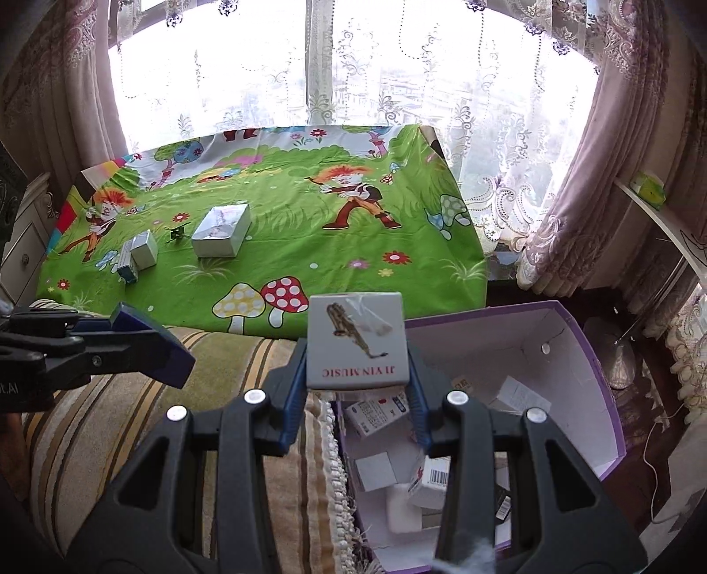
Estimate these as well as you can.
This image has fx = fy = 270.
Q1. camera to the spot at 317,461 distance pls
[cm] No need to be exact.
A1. 14 centimeters.

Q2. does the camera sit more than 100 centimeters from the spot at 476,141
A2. Nope.

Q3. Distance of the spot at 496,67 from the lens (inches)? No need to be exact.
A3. 22 inches.

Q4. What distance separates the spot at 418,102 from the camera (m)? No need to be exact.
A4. 0.65 meters.

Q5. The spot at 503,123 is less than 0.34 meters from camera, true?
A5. Nope.

